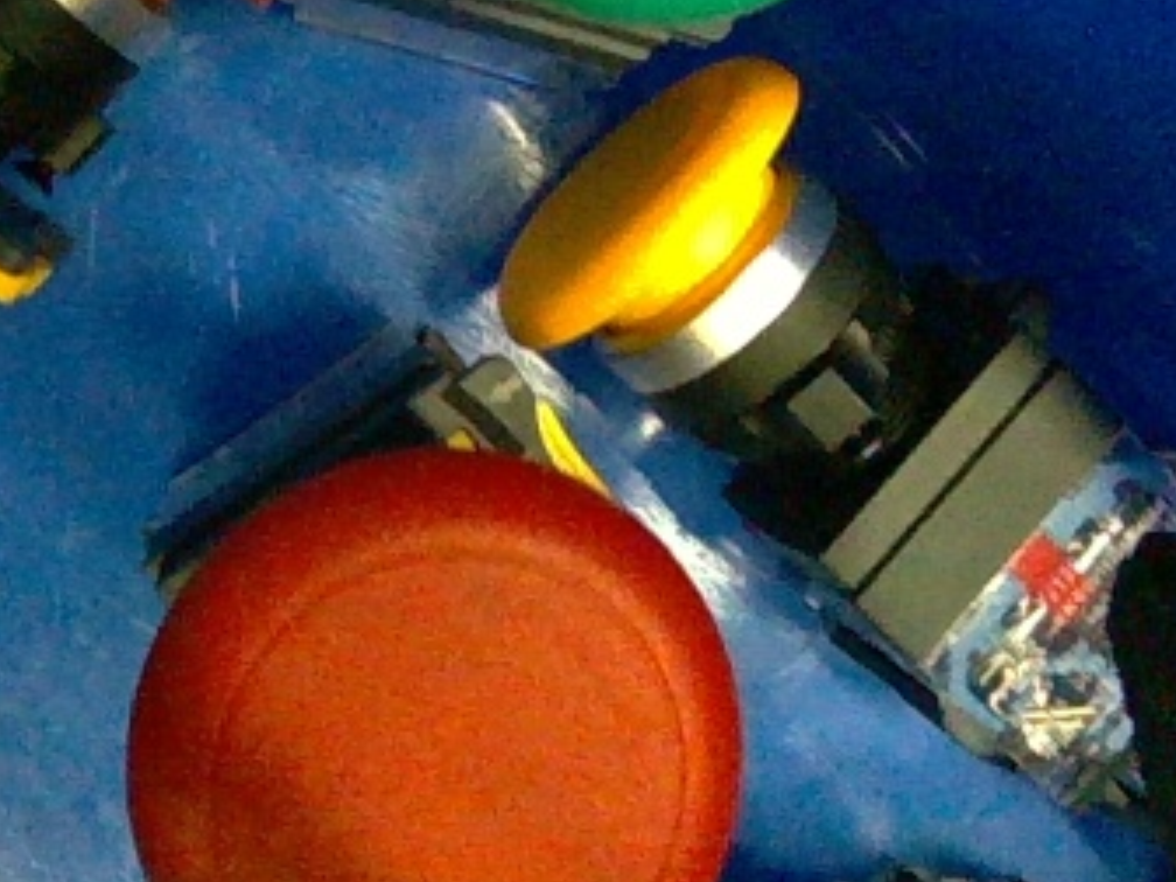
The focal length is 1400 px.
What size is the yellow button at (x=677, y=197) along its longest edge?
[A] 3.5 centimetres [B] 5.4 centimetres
[A]
